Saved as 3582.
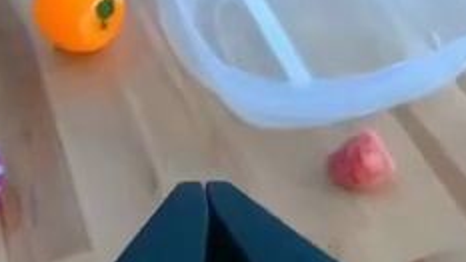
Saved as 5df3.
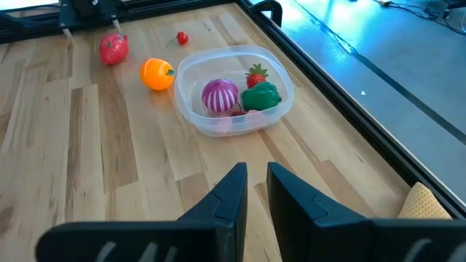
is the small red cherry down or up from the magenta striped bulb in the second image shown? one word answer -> up
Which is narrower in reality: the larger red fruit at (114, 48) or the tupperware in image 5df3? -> larger red fruit
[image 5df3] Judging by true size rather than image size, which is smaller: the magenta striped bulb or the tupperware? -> magenta striped bulb
